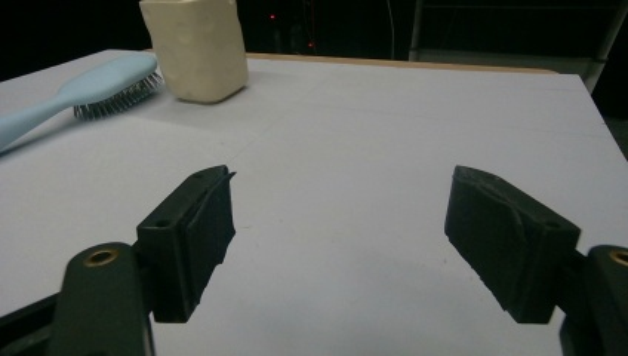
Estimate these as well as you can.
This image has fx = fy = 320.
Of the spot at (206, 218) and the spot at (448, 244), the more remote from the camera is the spot at (448, 244).
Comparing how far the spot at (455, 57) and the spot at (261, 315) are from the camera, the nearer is the spot at (261, 315).
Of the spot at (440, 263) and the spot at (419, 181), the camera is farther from the spot at (419, 181).
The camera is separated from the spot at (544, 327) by 0.137 m.
